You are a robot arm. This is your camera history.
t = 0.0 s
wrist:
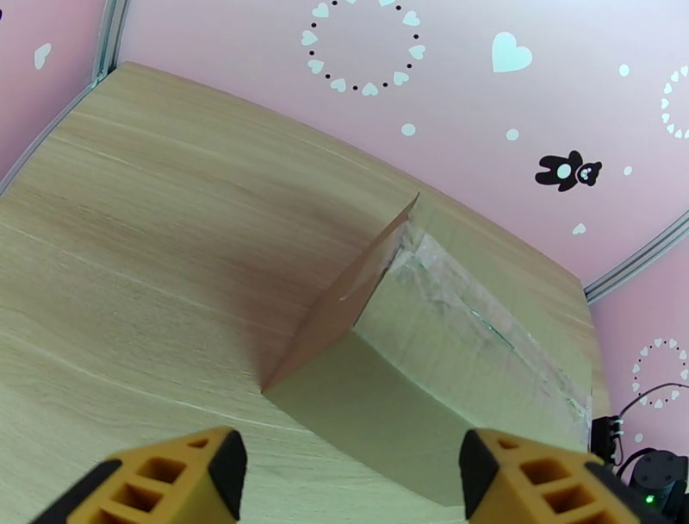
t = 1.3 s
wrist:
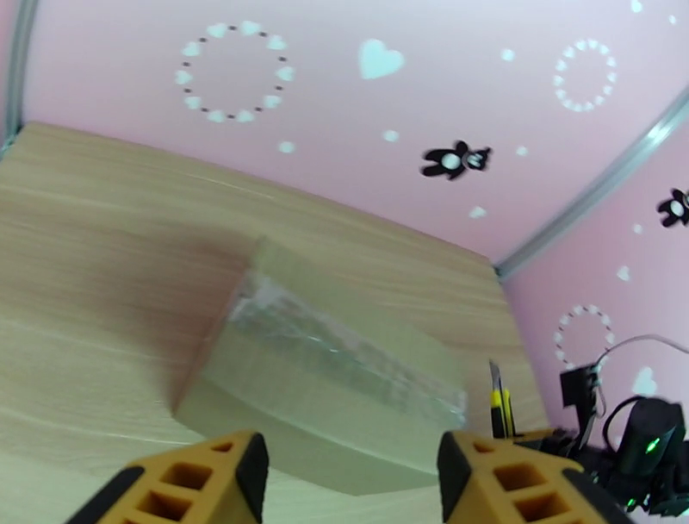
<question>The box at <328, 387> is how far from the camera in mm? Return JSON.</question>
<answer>{"value_mm": 244}</answer>
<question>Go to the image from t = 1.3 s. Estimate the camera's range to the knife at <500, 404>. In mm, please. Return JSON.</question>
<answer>{"value_mm": 386}</answer>
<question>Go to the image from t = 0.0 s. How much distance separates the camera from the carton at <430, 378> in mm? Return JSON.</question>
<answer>{"value_mm": 177}</answer>
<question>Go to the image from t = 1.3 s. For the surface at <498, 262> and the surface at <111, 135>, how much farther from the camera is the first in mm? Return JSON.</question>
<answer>{"value_mm": 524}</answer>
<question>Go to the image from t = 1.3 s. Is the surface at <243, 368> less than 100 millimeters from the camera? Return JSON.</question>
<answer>{"value": false}</answer>
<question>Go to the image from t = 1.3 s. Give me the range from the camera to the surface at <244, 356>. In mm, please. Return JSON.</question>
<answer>{"value_mm": 224}</answer>
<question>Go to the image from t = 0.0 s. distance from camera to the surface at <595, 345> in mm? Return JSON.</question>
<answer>{"value_mm": 686}</answer>
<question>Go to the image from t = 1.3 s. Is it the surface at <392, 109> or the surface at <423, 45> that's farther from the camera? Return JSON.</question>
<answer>{"value": "surface at <392, 109>"}</answer>
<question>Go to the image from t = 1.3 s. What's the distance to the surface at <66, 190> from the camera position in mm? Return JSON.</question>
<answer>{"value_mm": 355}</answer>
